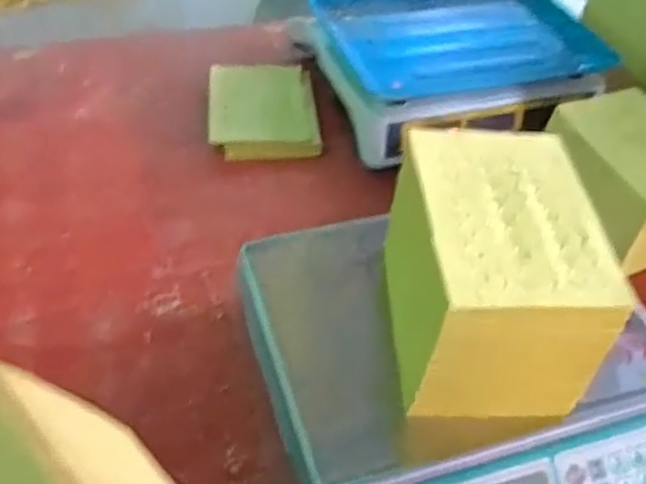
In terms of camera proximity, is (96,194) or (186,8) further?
(186,8)

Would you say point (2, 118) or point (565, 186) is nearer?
point (565, 186)

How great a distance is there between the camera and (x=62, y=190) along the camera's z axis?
741 mm

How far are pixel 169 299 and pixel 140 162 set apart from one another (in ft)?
0.671

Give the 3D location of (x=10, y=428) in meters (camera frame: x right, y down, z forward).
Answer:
(-0.117, 0.070, 0.259)

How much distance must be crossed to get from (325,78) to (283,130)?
9.1cm

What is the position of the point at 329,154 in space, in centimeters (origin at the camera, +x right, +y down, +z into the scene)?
(0.8, -10.2, 79.8)

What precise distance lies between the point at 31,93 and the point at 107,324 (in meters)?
0.385

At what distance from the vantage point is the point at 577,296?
400 millimetres

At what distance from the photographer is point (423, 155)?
0.470 m

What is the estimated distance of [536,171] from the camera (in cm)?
47.6

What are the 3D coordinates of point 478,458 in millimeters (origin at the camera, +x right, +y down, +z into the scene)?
(106, 148, 465)

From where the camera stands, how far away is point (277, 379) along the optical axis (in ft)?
1.590

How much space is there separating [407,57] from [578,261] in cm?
44.6

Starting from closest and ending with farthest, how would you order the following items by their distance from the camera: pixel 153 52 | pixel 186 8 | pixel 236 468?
pixel 236 468 < pixel 153 52 < pixel 186 8

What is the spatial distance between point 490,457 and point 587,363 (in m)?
0.093

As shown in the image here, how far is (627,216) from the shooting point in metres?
0.654

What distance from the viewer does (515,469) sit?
1.543 ft

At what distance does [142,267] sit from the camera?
670 mm

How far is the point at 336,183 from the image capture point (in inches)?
30.31

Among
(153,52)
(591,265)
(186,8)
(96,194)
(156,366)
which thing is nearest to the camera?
(591,265)

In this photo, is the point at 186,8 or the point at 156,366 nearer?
the point at 156,366

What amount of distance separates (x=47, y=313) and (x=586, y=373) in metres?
0.465
